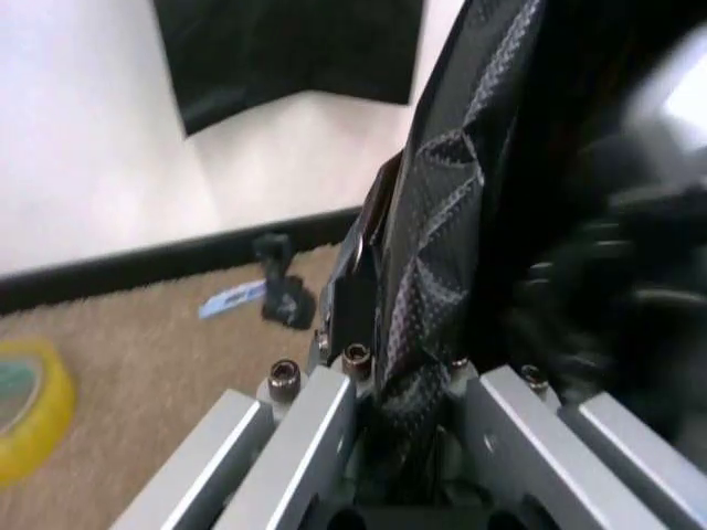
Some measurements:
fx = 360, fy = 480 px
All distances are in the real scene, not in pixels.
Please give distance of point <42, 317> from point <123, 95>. 10.7in
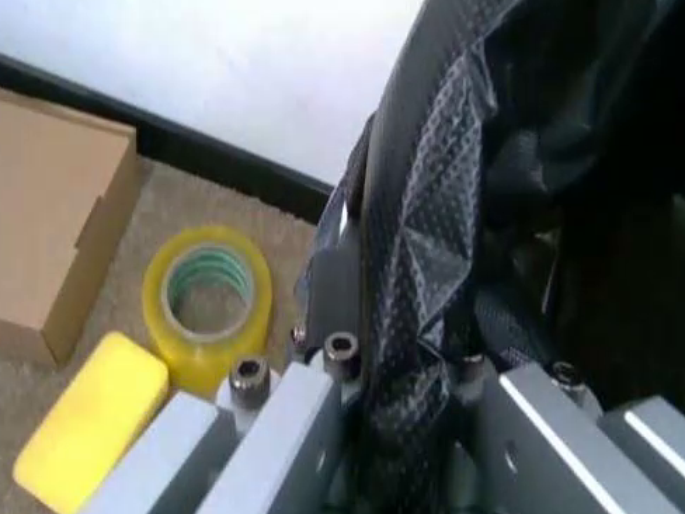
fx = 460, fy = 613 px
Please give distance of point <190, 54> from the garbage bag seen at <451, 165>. 16.9in
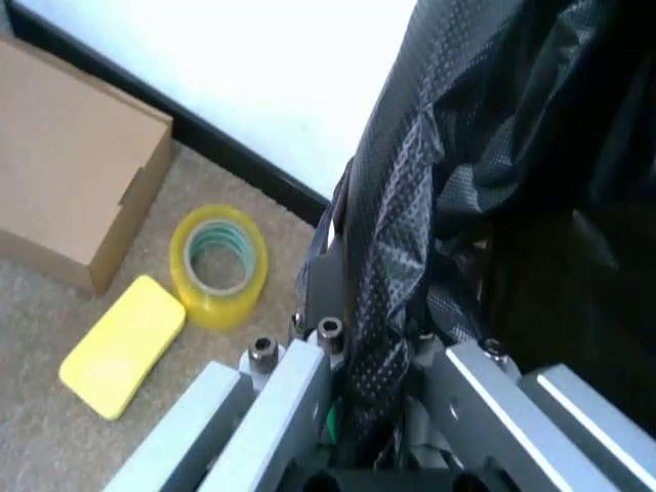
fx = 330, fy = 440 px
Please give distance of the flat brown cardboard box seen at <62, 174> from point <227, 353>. 9.5in
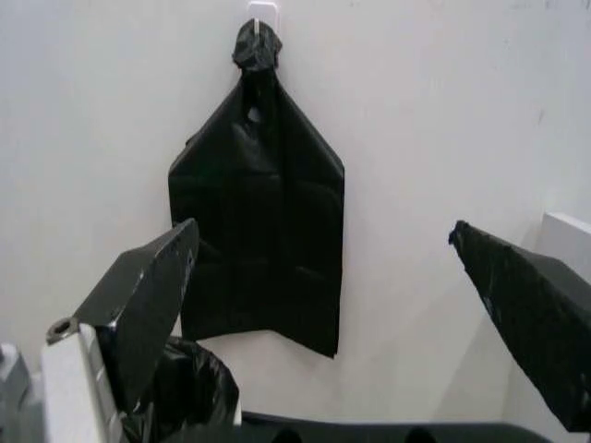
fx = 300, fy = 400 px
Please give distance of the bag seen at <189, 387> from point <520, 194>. 22.4in
